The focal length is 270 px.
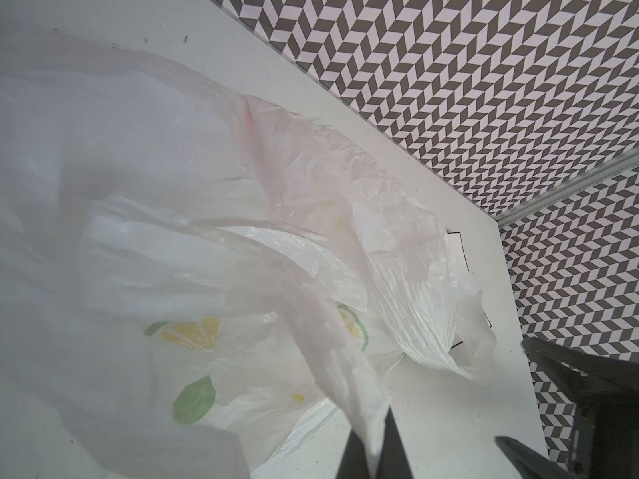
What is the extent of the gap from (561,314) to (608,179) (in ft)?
1.20

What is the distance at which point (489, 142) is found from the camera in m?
0.61

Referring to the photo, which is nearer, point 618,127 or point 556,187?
point 618,127

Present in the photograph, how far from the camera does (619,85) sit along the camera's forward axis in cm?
47.0

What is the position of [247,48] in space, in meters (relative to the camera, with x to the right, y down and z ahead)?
(-0.107, -0.284, 0.473)

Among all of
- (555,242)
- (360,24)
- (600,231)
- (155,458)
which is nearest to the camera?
(155,458)

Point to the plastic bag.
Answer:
(328,332)

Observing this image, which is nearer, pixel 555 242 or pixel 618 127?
pixel 618 127

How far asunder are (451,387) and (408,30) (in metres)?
0.58

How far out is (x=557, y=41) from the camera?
0.43m

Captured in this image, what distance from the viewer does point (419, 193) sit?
2.013ft

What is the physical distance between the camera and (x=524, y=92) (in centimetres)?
50.8

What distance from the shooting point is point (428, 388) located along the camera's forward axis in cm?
40.3

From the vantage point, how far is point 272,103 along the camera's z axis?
45.6 centimetres

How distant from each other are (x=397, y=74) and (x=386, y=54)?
41 millimetres

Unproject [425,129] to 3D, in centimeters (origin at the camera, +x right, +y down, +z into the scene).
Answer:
(24.9, -23.5, 60.1)

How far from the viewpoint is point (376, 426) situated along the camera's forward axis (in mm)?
69

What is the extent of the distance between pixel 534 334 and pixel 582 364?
67.6 centimetres
